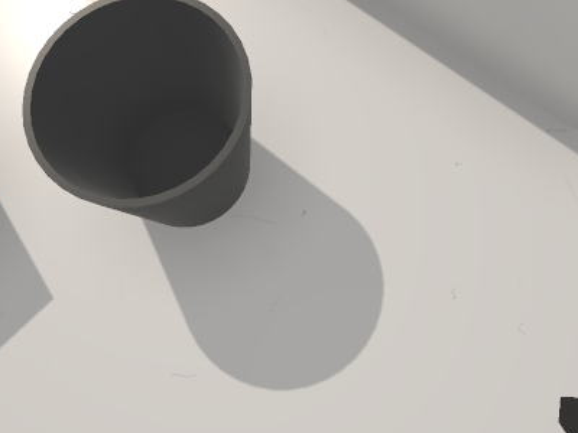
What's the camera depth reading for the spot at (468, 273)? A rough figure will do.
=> 30 centimetres
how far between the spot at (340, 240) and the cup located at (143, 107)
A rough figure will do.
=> 11 centimetres
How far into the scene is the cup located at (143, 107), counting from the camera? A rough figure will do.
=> 31 centimetres
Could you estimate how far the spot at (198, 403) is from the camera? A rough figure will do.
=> 30 centimetres
